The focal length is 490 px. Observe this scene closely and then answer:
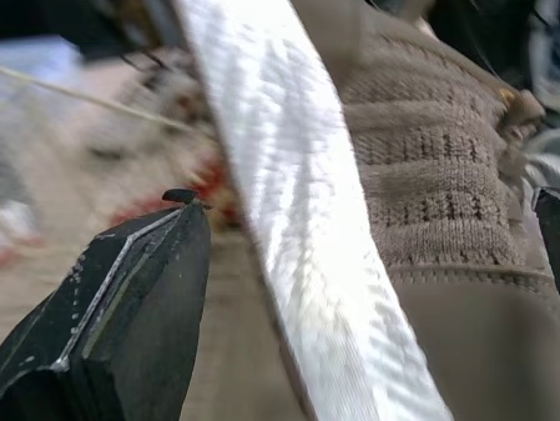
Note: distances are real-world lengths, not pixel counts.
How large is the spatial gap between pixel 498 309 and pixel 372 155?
50 millimetres

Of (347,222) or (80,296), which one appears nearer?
(80,296)

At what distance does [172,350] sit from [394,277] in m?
0.052

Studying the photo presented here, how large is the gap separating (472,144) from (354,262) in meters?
0.050

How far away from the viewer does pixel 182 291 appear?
86 mm

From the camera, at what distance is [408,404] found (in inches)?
3.41

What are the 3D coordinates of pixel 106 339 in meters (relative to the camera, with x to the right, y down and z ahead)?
(-0.021, 0.015, 0.062)

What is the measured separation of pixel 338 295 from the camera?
3.79 inches

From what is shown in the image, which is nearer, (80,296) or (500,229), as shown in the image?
(80,296)

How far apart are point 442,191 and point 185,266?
6.4 centimetres

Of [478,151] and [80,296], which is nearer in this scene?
[80,296]

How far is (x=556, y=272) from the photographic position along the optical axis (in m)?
0.091

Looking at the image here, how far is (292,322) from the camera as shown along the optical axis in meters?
0.096

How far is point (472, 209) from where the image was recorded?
112mm

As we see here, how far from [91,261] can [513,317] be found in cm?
7.9

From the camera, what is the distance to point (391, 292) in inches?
3.86

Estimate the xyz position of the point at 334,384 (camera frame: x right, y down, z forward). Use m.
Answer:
(0.010, 0.031, 0.089)

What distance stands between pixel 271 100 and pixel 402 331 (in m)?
0.063

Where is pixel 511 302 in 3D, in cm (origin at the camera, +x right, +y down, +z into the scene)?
(4.7, 1.9, 9.8)

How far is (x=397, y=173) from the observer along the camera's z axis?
124mm

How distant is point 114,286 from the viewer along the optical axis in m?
0.068
